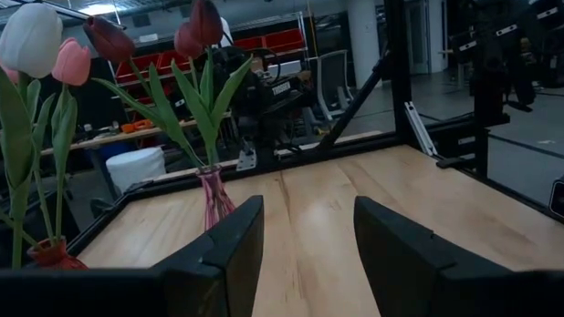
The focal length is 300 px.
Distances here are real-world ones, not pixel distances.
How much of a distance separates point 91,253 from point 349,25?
182.50 inches

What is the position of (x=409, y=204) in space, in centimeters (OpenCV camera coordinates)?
(20.6, 7.4, 47.2)

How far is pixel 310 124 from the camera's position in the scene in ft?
10.261

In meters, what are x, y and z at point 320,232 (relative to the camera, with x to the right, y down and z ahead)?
(0.059, 0.114, 0.450)

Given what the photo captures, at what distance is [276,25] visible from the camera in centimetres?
418.8

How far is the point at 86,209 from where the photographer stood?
2.901 metres

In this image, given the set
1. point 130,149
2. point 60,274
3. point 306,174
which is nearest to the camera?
point 60,274

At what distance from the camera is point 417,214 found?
0.443 m

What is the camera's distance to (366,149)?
2.463 feet

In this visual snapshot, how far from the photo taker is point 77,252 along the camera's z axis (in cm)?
54.2

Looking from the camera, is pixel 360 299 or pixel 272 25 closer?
pixel 360 299

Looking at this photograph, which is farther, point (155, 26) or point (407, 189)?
point (155, 26)

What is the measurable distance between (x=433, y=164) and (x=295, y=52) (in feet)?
11.229

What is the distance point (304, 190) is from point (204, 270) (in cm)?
55.7

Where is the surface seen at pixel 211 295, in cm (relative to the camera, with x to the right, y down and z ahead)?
(-1.2, 2.3, 5.0)

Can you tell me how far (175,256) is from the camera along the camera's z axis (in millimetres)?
63

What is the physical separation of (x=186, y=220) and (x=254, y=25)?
4.113m

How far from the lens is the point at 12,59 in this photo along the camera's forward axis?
26.0cm

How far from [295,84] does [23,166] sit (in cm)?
64.7

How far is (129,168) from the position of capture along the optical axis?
2298 millimetres

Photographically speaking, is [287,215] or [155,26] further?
[155,26]

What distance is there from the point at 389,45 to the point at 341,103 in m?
2.362

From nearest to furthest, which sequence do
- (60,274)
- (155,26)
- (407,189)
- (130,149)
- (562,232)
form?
(60,274) → (562,232) → (407,189) → (130,149) → (155,26)
